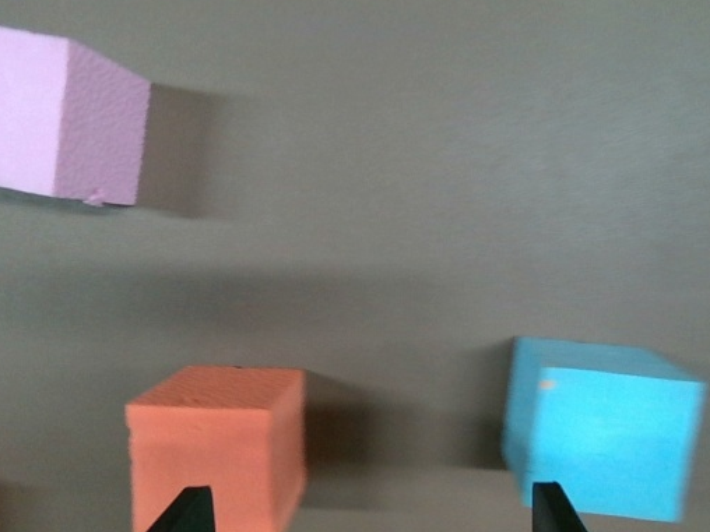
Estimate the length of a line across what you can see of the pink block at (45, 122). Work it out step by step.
Physical span ≈ 5.9 cm
Opposite edges: (33, 193), (60, 38)
Span in pixels = √((60 − 33)² + (193 − 38)²) = 157 px
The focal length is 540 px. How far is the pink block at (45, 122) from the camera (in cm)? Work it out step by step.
Distance from the camera = focal length × physical span / span in pixels = 540 × 5.9 / 157 = 20.3 cm
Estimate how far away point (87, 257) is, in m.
0.27
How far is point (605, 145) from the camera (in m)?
0.25
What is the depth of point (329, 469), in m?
0.28
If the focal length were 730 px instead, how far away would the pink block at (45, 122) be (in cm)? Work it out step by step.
Distance from the camera = focal length × physical span / span in pixels = 730 × 5.9 / 157 = 27.4 cm
